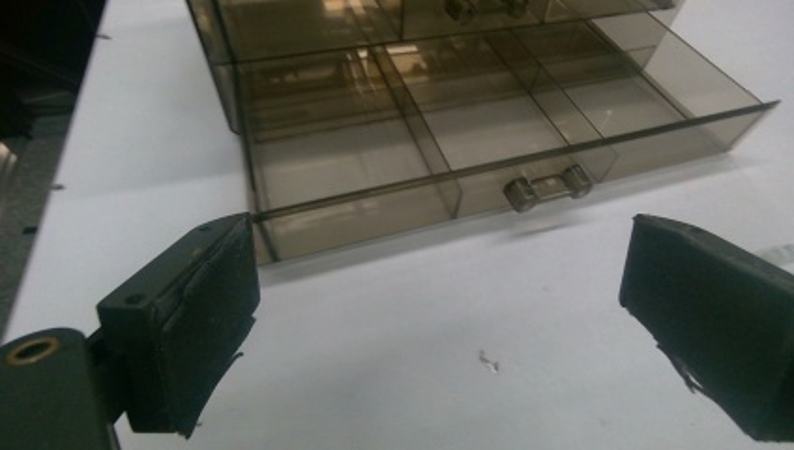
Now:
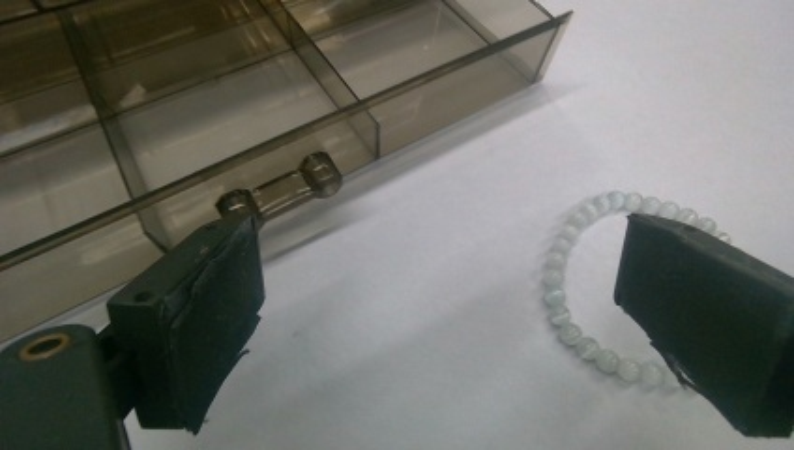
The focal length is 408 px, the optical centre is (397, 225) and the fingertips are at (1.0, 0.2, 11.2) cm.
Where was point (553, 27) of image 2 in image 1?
[759, 110]
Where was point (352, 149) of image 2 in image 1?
[594, 170]
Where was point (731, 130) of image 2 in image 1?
out of view
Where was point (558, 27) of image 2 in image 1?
[765, 111]
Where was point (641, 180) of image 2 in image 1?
out of view
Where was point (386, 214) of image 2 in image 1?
[608, 223]
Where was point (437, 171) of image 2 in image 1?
[645, 201]
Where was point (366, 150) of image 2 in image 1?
[599, 174]
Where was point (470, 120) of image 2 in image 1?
[669, 171]
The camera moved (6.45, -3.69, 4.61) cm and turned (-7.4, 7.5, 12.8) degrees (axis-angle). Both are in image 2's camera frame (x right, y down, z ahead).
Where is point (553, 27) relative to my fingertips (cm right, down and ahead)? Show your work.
In image 1: (759, 110)
Lens distortion: small
With the camera's turn undone = (759, 110) rotated by (7.4, -7.5, -12.8) degrees = (653, -5)
Disparity in x = 653 - 553 = 100 px
Pixels from centre = 653 - 397 = 256 px
Depth = (focal length * move right - pixels from centre * move ahead) / disparity = (408 * 6.45 - 256 * 4.61) / 100 = (2631.6 - 1180.16) / 100 = 1451.44 / 100 = 14.5 cm
Right of the camera = (x - centre x) * depth / focal length = (553 - 397) * 14.5 / 408 = 5.5 cm
Down from the camera = (y - centre y) * depth / focal length = (27 - 225) * 14.5 / 408 = -7.0 cm
From the fingertips = (right, down, depth) - fingertips = (5.5, -7.0, 14.5) - (1.0, 0.2, 11.2) = (4.5, -7.2, 3.3) cm
Is that point where the fingertips would close? no
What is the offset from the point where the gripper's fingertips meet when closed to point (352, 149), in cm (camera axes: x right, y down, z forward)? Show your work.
In image 1: (594, 170)
Lens distortion: small
With the camera's turn undone = (594, 170) rotated by (7.4, -7.5, -12.8) degrees = (515, 83)
Disparity in x = 515 - 352 = 163 px
Pixels from centre = 515 - 397 = 118 px
Depth = (focal length * move right - pixels from centre * move ahead) / disparity = (408 * 6.45 - 118 * 4.61) / 163 = (2631.6 - 543.98) / 163 = 2087.62 / 163 = 12.8 cm
Right of the camera = (x - centre x) * depth / focal length = (352 - 397) * 12.8 / 408 = -1.4 cm
Down from the camera = (y - centre y) * depth / focal length = (149 - 225) * 12.8 / 408 = -2.4 cm
From the fingertips = (right, down, depth) - fingertips = (-1.4, -2.4, 12.8) - (1.0, 0.2, 11.2) = (-2.4, -2.6, 1.6) cm
Is that point where the fingertips would close? no
